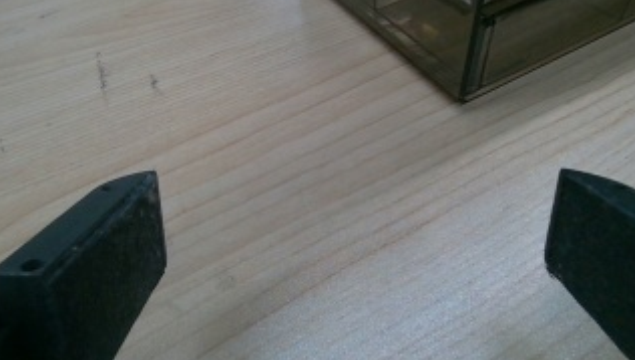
Give me the depth of the spot at (435, 324).
A) 31mm B) 16mm C) 114mm D) 60mm
=> C)
Can you tell how far the spot at (250, 234) is from the camera?
A) 589mm B) 220mm C) 134mm D) 360mm
=> C)
Say how far the spot at (306, 266) is from the spot at (589, 157).
A) 50mm B) 98mm
=> B)
Camera-to-spot at (607, 159) range?
A) 203mm B) 98mm C) 293mm D) 141mm
=> D)
